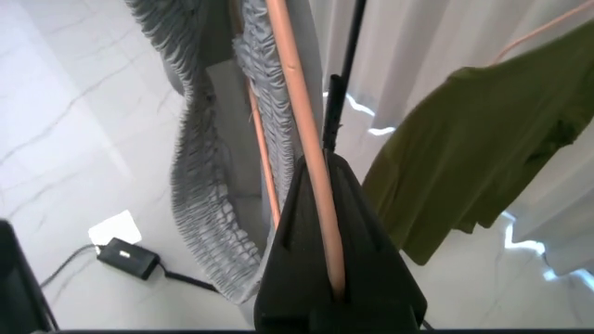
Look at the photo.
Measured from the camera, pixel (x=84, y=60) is 6.1 feet away.
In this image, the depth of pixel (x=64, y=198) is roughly 4.2 feet.
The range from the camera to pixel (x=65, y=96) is 5.4 feet.
